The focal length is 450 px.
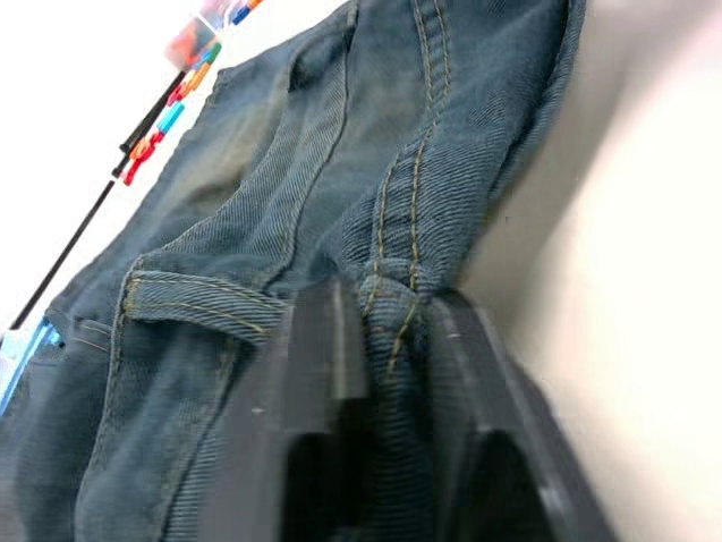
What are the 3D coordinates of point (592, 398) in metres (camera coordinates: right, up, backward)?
(0.042, -0.023, -0.082)

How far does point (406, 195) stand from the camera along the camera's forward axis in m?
0.101

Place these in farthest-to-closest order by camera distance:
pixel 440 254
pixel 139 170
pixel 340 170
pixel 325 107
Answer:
pixel 139 170
pixel 325 107
pixel 340 170
pixel 440 254

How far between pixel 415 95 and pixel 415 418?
0.130 metres

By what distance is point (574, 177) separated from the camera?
0.109 meters

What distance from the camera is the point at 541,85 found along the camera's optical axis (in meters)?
0.116

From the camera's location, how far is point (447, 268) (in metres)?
0.090

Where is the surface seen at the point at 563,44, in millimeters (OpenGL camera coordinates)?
(54, 60, -118)

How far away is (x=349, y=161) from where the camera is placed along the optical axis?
0.526ft

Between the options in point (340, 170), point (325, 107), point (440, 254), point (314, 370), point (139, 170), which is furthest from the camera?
point (139, 170)

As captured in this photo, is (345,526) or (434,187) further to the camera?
(434,187)

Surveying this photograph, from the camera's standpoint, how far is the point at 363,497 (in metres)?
0.067

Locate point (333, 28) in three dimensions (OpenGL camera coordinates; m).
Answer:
(-0.014, 0.120, -0.219)

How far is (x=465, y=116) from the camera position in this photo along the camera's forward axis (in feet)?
0.371

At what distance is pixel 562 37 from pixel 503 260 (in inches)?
2.57

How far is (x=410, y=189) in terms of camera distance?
0.101 meters

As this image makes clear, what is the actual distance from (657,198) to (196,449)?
4.52 inches

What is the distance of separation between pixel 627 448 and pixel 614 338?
2.0cm

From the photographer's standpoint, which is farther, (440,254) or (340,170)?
(340,170)

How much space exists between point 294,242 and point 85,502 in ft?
0.280

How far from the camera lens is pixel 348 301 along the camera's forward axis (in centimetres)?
7.6

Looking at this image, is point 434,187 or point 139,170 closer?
point 434,187
